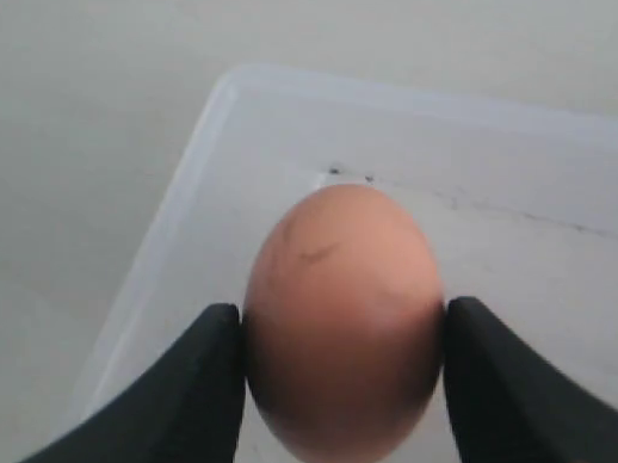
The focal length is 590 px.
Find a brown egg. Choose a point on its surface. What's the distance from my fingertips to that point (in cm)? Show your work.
Where the fingertips would meet: pixel (342, 347), depth ≈ 12.0 cm
Brown egg: pixel (343, 310), depth ≈ 10.1 cm
Ahead = object depth − fingertip depth = 10.1 − 12.0 = -1.9 cm
Right of the fingertips ≈ 0.0 cm
Down from the fingertips ≈ -1.2 cm
Straight-line distance = √(ahead² + right² + down²) = √((-1.9)² + 0.0² + (-1.2)²) = 2.2 cm
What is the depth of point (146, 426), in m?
0.075
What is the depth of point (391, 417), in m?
0.105
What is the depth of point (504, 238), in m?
0.170
